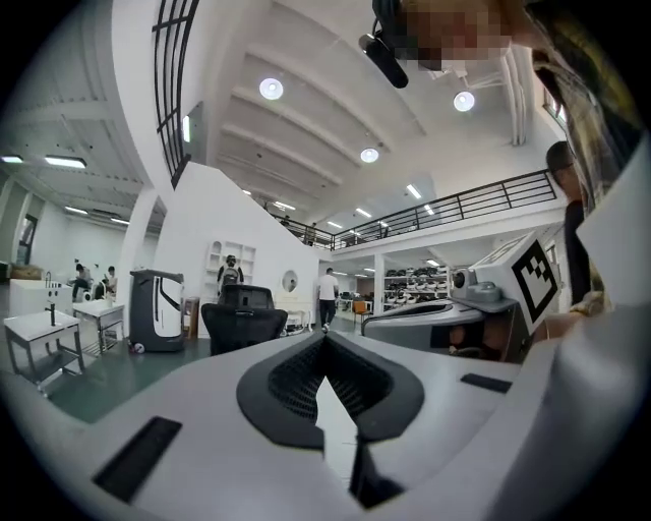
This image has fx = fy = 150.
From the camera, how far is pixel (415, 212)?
4.08 meters
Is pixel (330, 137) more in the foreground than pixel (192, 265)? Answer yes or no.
no
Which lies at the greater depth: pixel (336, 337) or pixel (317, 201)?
pixel (317, 201)
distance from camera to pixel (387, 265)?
5.08 meters
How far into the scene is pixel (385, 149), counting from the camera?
4.54 meters
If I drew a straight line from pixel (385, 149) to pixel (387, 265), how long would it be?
4.13 meters
